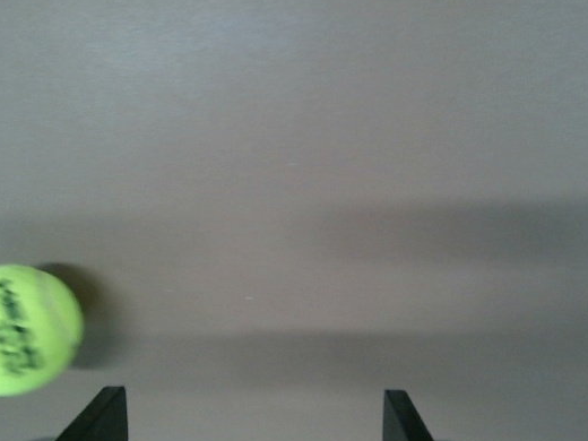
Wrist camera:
the tennis ball side relative to gripper (left/right): left
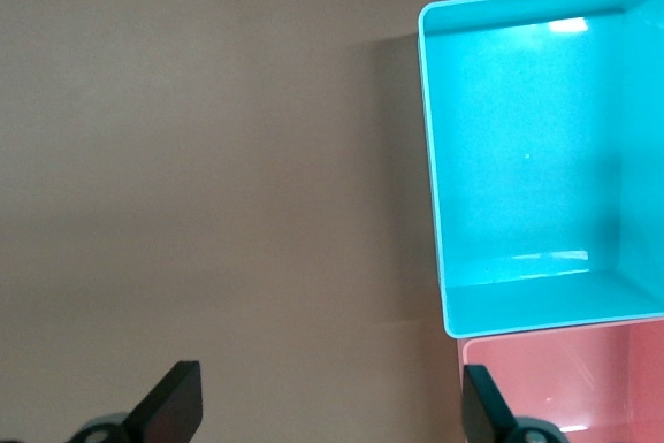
the blue bin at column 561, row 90 side relative to gripper (left/right): right
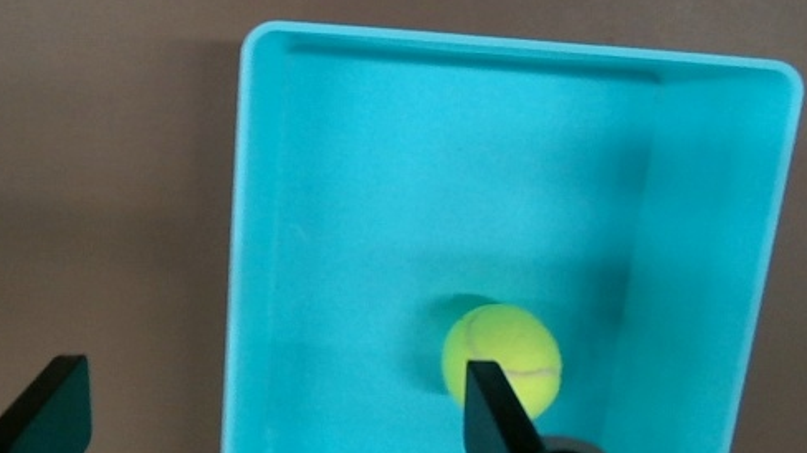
the yellow-green tennis ball side relative to gripper (left/right): right
